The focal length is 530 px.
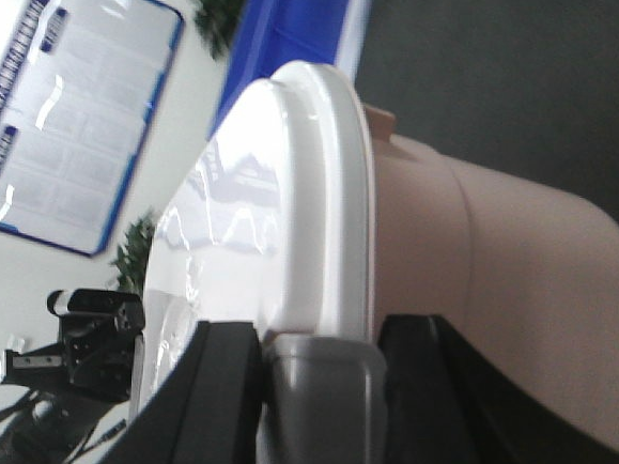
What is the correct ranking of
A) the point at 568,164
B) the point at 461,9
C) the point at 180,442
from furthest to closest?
the point at 461,9 → the point at 568,164 → the point at 180,442

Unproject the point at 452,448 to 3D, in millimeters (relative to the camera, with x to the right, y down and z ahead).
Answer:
(19, 29, 74)

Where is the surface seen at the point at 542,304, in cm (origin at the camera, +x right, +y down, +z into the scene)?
(6.6, 2.1, 15.3)

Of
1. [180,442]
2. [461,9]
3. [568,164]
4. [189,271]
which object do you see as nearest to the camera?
[180,442]

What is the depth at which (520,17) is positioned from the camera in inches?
13.49

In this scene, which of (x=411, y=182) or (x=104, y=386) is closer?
(x=411, y=182)

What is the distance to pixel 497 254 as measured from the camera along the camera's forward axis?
0.15 m

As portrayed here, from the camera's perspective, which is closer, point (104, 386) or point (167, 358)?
point (167, 358)

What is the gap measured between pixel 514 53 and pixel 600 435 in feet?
0.85

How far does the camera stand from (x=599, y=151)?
0.835 feet

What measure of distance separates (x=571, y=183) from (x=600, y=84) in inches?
2.02

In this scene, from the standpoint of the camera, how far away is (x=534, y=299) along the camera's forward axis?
0.502ft

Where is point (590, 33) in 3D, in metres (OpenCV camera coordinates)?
(0.148, -0.105, 0.279)

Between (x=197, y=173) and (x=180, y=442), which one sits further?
(x=197, y=173)

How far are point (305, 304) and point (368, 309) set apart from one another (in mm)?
13

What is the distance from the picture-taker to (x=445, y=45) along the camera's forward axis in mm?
433

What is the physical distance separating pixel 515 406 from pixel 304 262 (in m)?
0.05

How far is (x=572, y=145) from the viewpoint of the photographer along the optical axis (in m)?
0.27

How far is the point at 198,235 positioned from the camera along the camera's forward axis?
195 mm

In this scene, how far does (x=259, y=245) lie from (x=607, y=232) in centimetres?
12.1

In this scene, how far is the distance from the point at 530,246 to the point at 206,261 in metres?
0.10

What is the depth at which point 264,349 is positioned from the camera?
105 mm

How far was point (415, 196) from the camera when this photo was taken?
0.487ft
